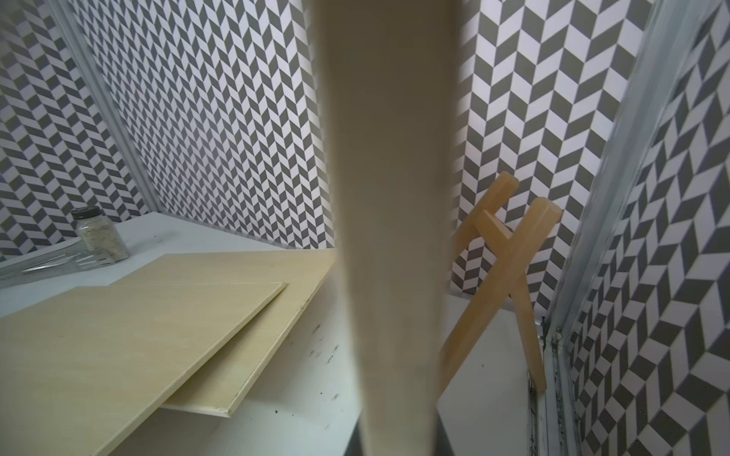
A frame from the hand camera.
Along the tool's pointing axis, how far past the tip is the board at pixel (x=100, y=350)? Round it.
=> 5 in
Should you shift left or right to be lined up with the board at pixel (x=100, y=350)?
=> left
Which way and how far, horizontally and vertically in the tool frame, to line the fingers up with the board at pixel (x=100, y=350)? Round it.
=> left: 12 in, down: 5 in
